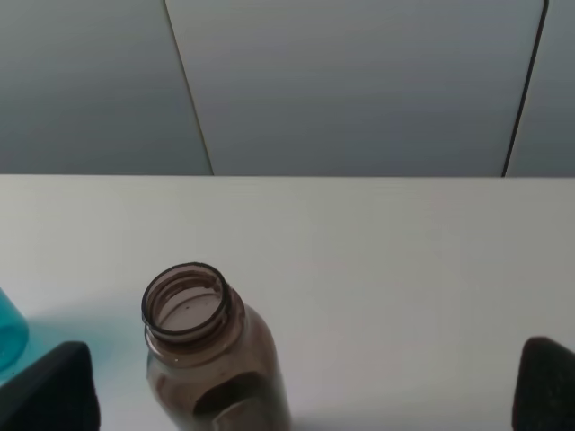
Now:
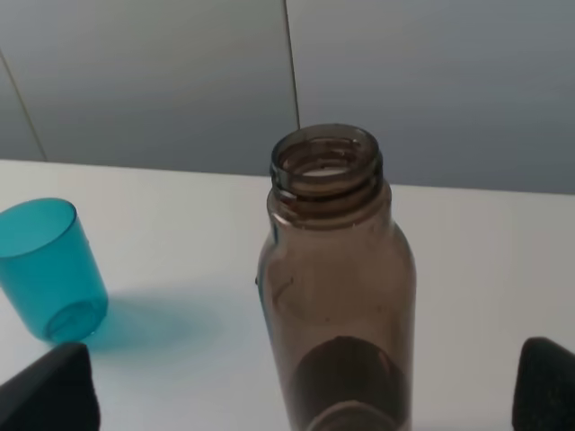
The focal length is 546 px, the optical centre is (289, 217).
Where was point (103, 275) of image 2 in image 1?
[19, 297]
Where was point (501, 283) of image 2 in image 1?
[372, 270]
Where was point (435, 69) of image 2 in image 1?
[313, 54]
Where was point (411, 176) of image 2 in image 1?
[303, 145]
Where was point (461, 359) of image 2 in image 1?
[339, 346]
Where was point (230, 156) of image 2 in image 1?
[128, 135]
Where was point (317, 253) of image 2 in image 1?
[191, 373]
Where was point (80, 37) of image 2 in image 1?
out of view
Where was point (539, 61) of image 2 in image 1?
[405, 45]
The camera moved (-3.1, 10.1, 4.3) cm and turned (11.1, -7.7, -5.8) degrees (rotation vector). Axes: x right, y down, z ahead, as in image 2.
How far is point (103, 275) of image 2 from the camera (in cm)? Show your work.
Match in image 1: (19, 297)
Lens distortion: small
Corrected for the turn = (19, 297) rotated by (-11.1, 7.7, 5.8) degrees = (84, 377)
Disparity in y = 377 − 275 = 102 px
Pixels from centre = 377 − 217 = 160 px
Depth = (focal length × move down − pixels from centre × move ahead) ÷ disparity = (546 × 10.1 − 160 × 4.3) ÷ 102 = (5514.6 − 688) ÷ 102 = 4826.6 ÷ 102 = 47.3 cm
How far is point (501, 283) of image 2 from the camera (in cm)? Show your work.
Match in image 1: (372, 270)
Lens distortion: small
Corrected for the turn = (372, 270) rotated by (-11.1, 7.7, 5.8) degrees = (442, 396)
Disparity in y = 396 − 283 = 113 px
Pixels from centre = 396 − 217 = 179 px
Depth = (focal length × move down − pixels from centre × move ahead) ÷ disparity = (546 × 10.1 − 179 × 4.3) ÷ 113 = (5514.6 − 769.7) ÷ 113 = 4744.9 ÷ 113 = 42.0 cm
